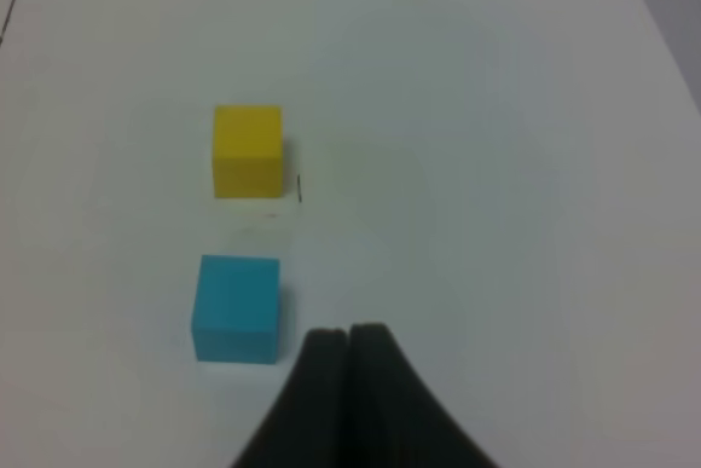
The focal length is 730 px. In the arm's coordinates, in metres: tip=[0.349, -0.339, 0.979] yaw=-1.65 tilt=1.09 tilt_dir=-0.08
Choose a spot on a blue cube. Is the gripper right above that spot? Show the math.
Blue cube: at (238, 306)
Going straight down, the gripper lands: below the image
Offset right in the image ≈ -0.039 m
Offset up in the image ≈ 0.126 m
Image right, in the arm's axes = (cos(yaw), sin(yaw)) = (cos(-1.65), sin(-1.65)) = (-0.079, -0.997)
Image up, in the arm's axes = (-sin(yaw), cos(yaw)) = (0.997, -0.079)
Move = offset right × image right + offset up × image up = -0.039 × (-0.079, -0.997) + 0.126 × (0.997, -0.079) = (0.129, 0.029) m
Goal = tip + move = (0.349, -0.339) + (0.129, 0.029) = (0.478, -0.310) m
Length of the move = √(0.129² + 0.029²) = 0.132 m
Lined up (within 0.02 m)? 0.132 ≥ 0.02, so no
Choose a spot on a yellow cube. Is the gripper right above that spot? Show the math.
Yellow cube: at (248, 149)
Going straight down, the gripper lands: below the image
Offset right in the image ≈ -0.039 m
Offset up in the image ≈ 0.225 m
Image right, in the arm's axes = (cos(yaw), sin(yaw)) = (cos(-1.65), sin(-1.65)) = (-0.079, -0.997)
Image up, in the arm's axes = (-sin(yaw), cos(yaw)) = (0.997, -0.079)
Move = offset right × image right + offset up × image up = -0.039 × (-0.079, -0.997) + 0.225 × (0.997, -0.079) = (0.227, 0.021) m
Goal = tip + move = (0.349, -0.339) + (0.227, 0.021) = (0.576, -0.318) m
Length of the move = √(0.227² + 0.021²) = 0.228 m
Lined up (within 0.02 m)? 0.228 ≥ 0.02, so no
